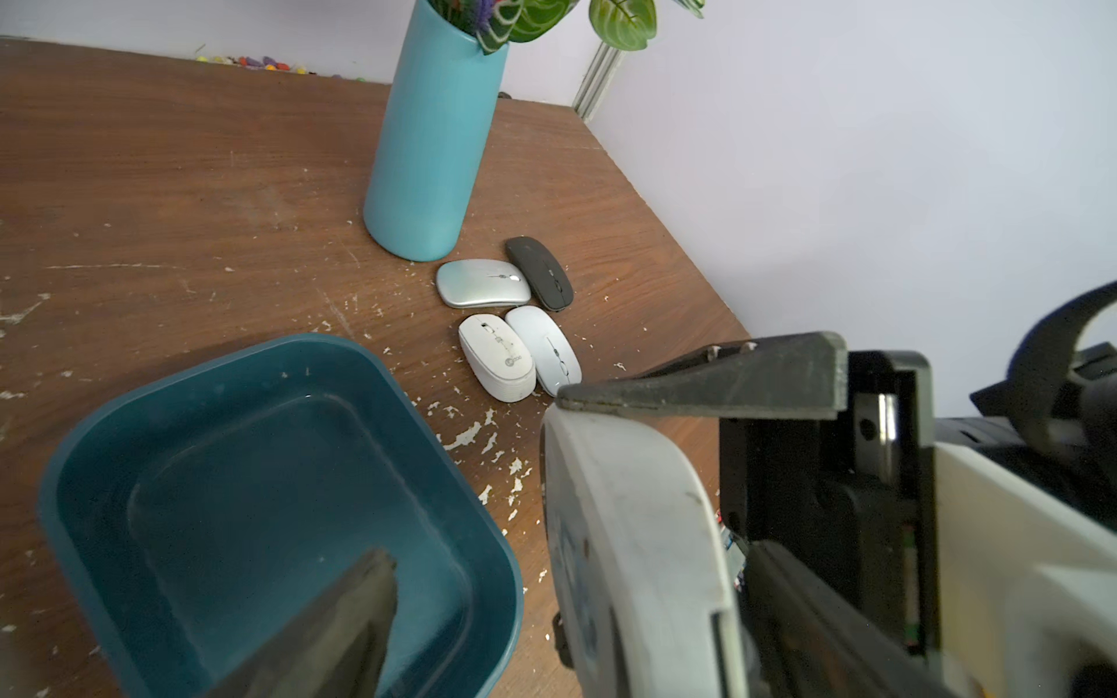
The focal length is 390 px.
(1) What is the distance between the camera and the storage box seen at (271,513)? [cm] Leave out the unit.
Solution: 25.7
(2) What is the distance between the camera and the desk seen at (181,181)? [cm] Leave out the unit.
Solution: 34.3
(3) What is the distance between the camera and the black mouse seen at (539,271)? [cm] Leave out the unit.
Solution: 48.2
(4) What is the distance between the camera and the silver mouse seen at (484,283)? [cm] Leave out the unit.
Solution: 43.0
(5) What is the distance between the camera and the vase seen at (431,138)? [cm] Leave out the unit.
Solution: 32.0
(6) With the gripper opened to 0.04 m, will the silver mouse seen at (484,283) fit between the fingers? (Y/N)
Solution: N
